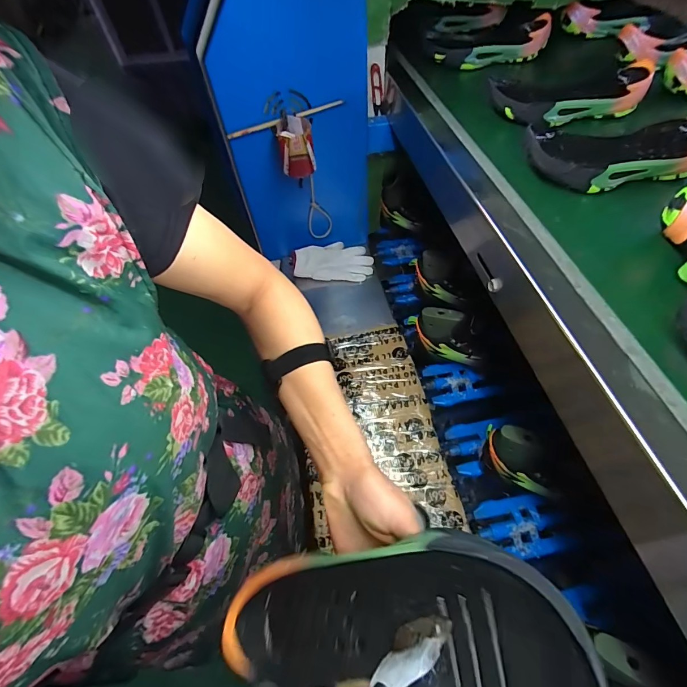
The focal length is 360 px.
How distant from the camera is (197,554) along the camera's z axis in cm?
35.7

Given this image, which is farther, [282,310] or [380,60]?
[380,60]

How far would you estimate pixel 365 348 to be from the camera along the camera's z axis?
77.5cm

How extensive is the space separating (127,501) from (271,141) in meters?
0.713

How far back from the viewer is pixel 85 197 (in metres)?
0.181

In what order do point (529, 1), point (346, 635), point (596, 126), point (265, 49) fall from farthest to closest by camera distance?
point (265, 49) → point (529, 1) → point (596, 126) → point (346, 635)

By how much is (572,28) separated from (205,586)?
1.117 meters

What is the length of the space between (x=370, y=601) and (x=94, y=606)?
0.180 metres

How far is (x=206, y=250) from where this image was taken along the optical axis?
11.94 inches

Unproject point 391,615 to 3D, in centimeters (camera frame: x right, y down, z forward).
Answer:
(3.5, 19.2, 26.0)

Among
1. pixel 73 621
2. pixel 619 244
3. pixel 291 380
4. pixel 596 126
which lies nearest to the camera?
pixel 73 621

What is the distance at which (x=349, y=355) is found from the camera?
76.7 centimetres

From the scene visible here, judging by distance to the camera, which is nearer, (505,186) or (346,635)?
(346,635)

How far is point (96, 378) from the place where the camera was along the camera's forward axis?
0.196 m

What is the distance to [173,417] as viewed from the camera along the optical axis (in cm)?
24.4

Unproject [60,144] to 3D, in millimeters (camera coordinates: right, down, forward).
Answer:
(-133, -94, 172)

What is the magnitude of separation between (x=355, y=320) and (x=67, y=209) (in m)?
0.793

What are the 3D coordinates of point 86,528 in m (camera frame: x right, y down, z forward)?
(-0.136, 0.098, 0.198)

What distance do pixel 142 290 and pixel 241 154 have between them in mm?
631

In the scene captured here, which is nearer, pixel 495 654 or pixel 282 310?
pixel 495 654

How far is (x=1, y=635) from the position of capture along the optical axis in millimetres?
174

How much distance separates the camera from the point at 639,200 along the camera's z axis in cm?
42.5

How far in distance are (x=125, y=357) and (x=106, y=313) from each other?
0.027m
